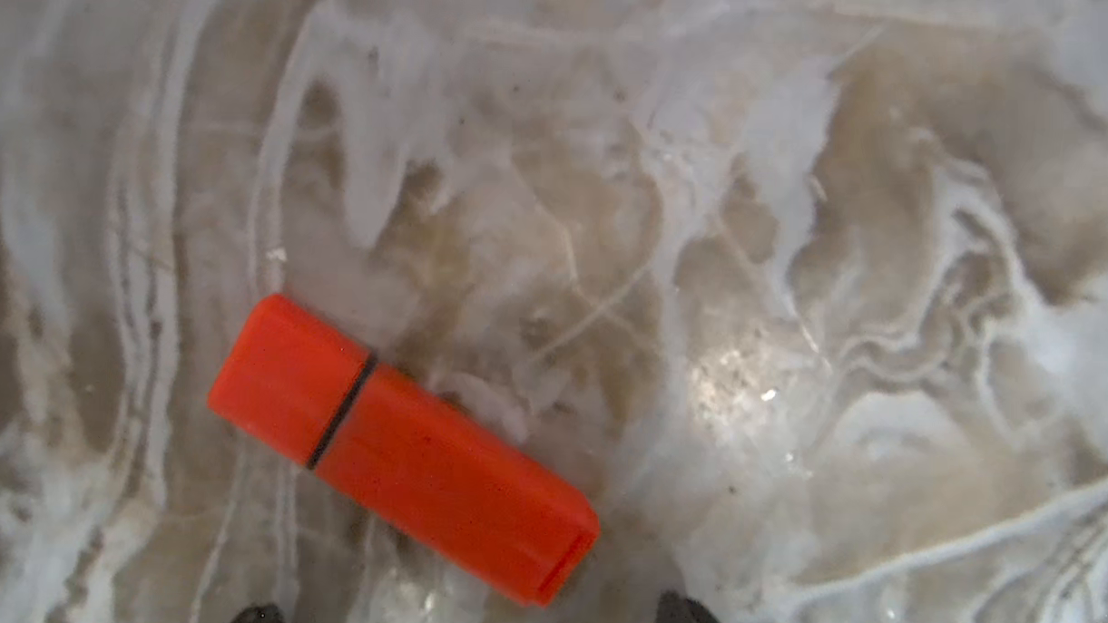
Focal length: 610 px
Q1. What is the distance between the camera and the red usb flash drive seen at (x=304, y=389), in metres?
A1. 0.080 metres or so.

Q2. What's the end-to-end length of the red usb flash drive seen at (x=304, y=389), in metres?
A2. It comes to about 0.053 metres.

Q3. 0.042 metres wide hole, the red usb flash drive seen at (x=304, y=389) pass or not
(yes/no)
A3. Yes.

